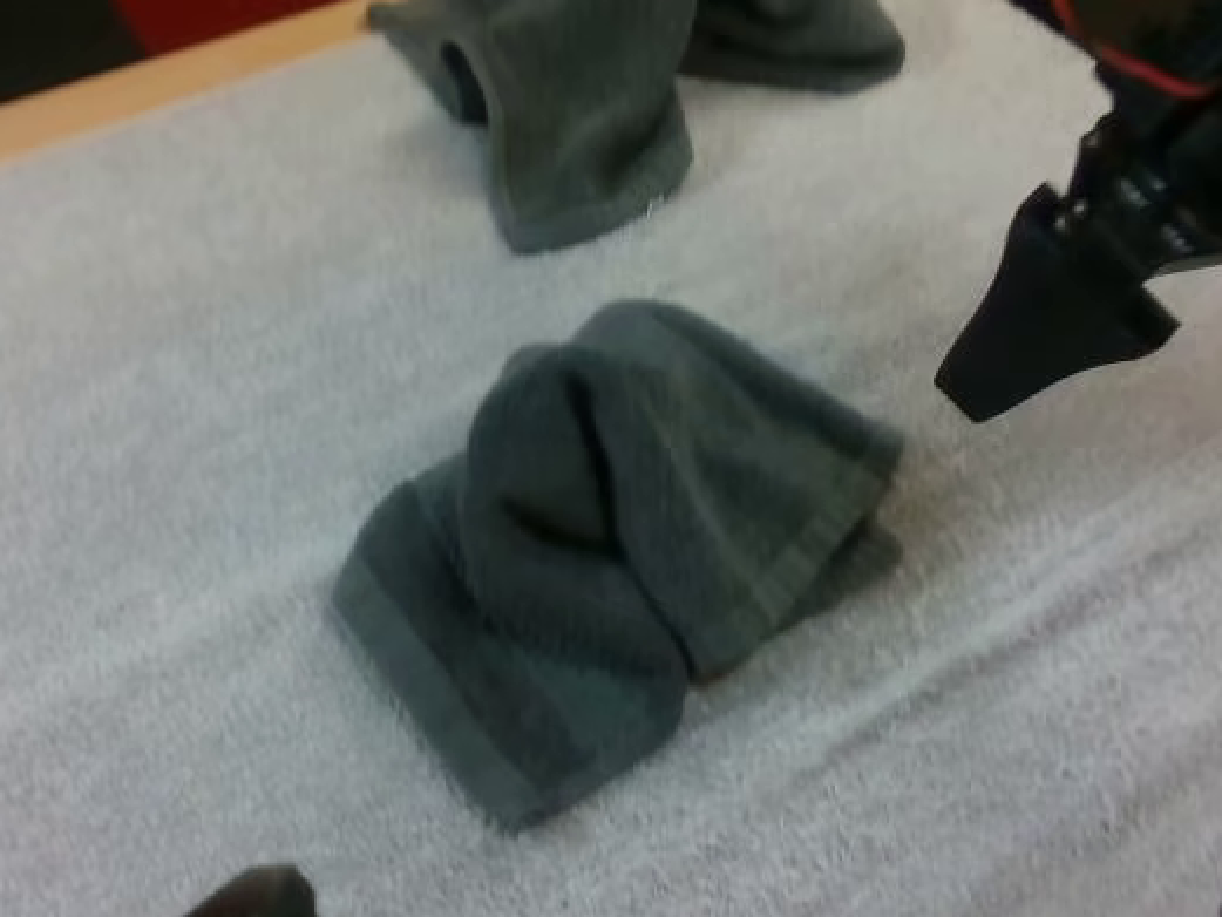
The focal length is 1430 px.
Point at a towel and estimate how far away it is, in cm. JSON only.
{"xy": [657, 500], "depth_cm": 46.7}
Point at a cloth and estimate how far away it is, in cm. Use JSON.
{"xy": [908, 882], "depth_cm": 45.7}
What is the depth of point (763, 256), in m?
0.615
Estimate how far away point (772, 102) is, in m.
0.676
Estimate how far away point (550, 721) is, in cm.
47.4
